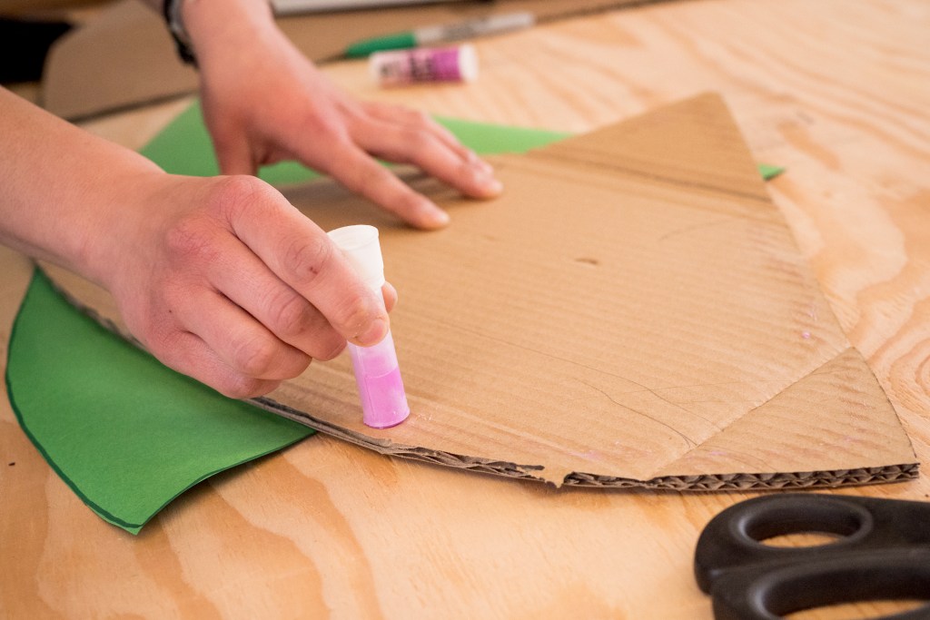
Measured from the camera, the closer of the green marker cap at (381, 44) and the pink glue stick at (382, 353) is the pink glue stick.
Measured from the camera, the closer of the green paper at (146, 399) and the spot at (525, 17) is the green paper at (146, 399).
Measured from the camera, the closer of the spot at (879, 183) and the spot at (917, 367) is the spot at (917, 367).
The spot at (917, 367) and the green paper at (146, 399) sit about 34.2 cm from each other.
From where the picture was taken, the spot at (302, 231) is about 51.1 cm away.
A string stretched from the pink glue stick at (382, 353) to the green marker cap at (381, 44) would measure 58.7 cm.
The spot at (879, 183) lies at a distance from the spot at (525, 17) of about 46.5 cm.
